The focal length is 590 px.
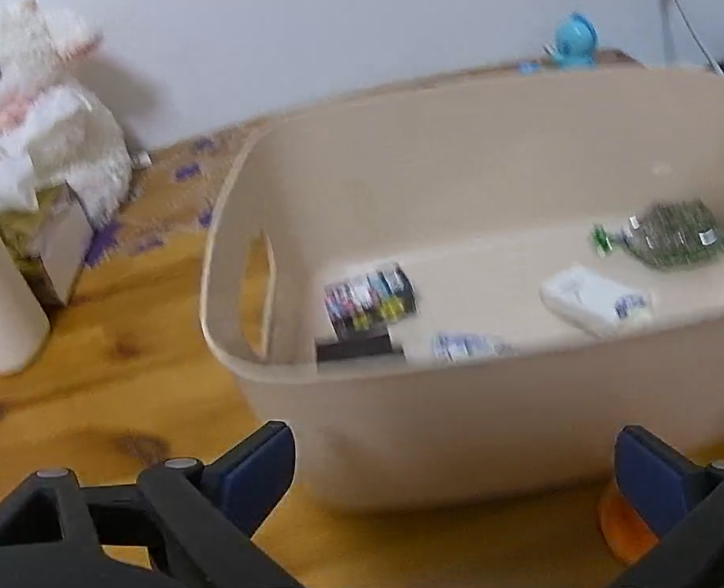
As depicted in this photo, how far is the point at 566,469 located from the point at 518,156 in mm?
198

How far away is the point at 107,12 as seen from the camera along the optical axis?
51.6 cm

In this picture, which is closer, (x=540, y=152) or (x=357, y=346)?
(x=357, y=346)

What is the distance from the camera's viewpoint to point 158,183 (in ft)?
1.844

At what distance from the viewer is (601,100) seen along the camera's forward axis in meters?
0.327

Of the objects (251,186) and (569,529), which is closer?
(569,529)

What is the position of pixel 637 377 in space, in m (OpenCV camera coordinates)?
(0.094, 0.029, 0.188)

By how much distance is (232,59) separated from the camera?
583 mm

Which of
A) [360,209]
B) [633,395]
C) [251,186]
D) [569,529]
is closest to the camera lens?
[633,395]

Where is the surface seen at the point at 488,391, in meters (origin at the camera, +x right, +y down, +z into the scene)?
(0.040, 0.031, 0.186)

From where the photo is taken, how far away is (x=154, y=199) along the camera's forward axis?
1.769ft

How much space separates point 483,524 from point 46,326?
13.70 inches

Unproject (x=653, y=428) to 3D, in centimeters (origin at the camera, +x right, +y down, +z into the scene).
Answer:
(11.8, 5.6, 21.8)

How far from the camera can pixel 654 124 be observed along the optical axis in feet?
1.092

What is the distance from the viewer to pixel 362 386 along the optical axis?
183mm

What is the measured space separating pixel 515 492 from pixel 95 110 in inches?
19.35

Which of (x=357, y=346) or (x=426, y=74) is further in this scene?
(x=426, y=74)

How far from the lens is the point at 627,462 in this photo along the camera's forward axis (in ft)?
0.413

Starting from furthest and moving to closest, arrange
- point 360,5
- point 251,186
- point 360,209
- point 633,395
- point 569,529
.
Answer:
point 360,5
point 360,209
point 251,186
point 569,529
point 633,395

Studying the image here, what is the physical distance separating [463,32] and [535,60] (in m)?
0.092

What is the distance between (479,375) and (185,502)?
11.3cm

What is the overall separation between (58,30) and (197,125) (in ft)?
0.676

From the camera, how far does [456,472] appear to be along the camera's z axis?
229 millimetres
